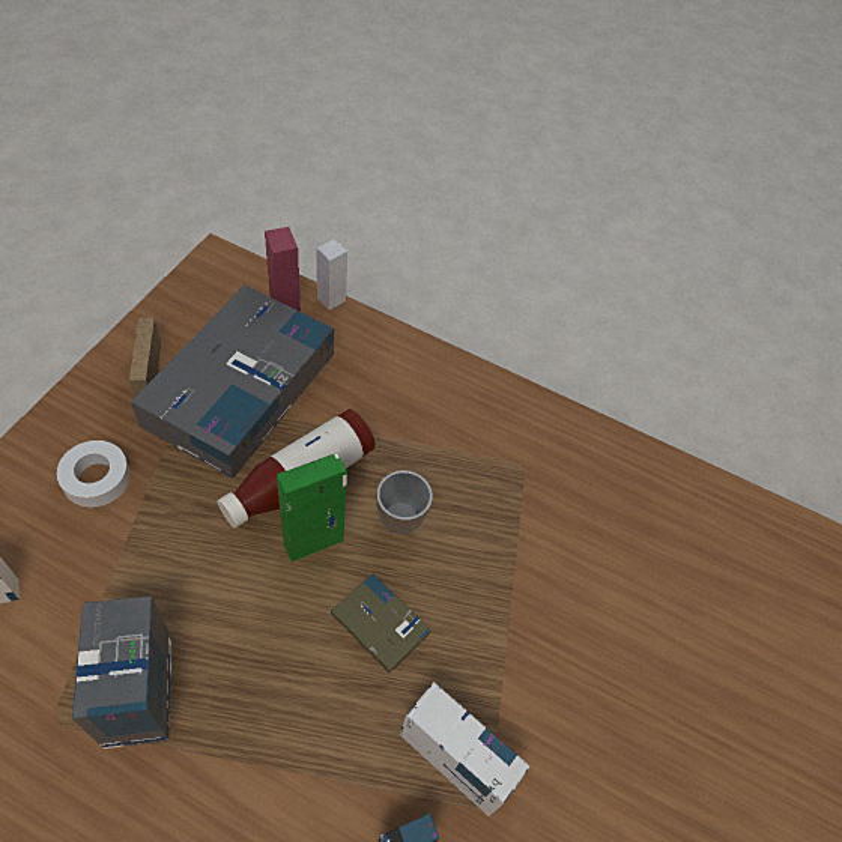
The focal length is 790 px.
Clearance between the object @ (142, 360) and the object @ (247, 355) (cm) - 0.6 cm
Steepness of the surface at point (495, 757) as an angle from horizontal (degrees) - 0 degrees
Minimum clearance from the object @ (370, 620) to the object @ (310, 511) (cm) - 4.4 cm
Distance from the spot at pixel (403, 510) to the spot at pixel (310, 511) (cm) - 12.6 cm
